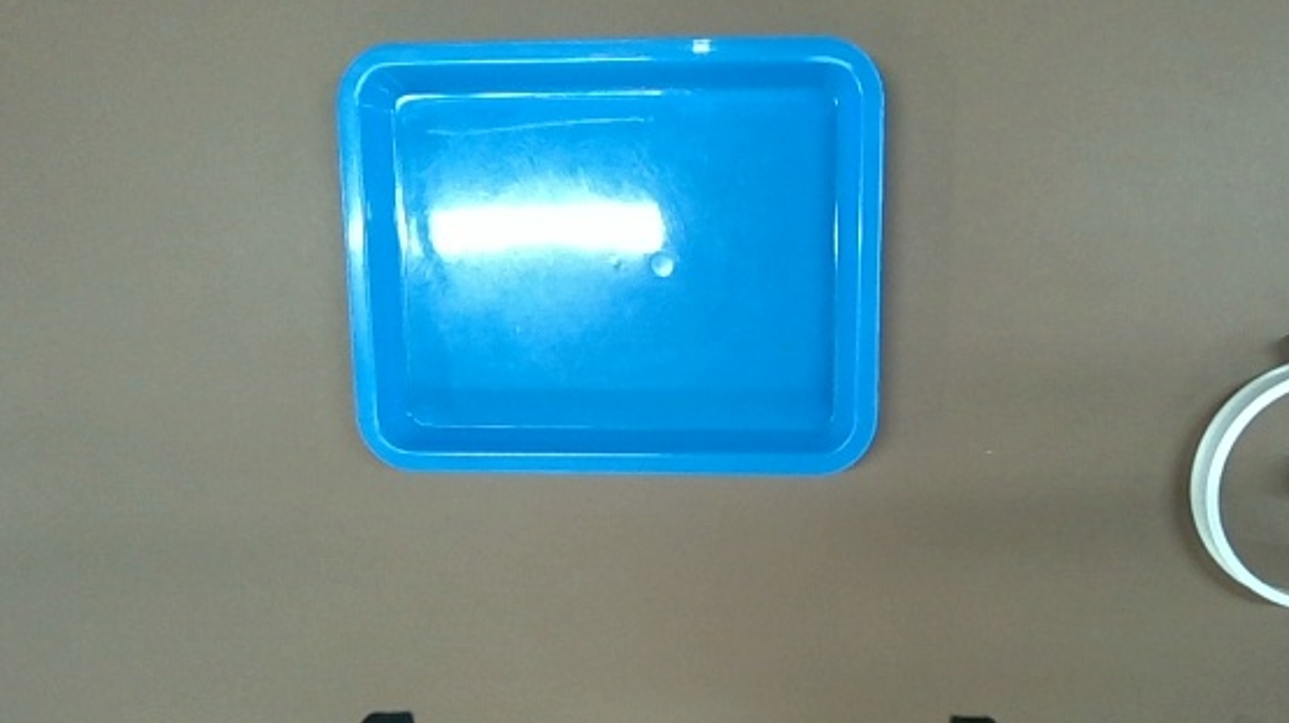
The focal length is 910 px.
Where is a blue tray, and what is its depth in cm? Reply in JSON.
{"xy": [615, 240], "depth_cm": 58.0}
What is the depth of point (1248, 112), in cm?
55.3
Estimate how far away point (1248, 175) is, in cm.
55.9
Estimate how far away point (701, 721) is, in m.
0.631
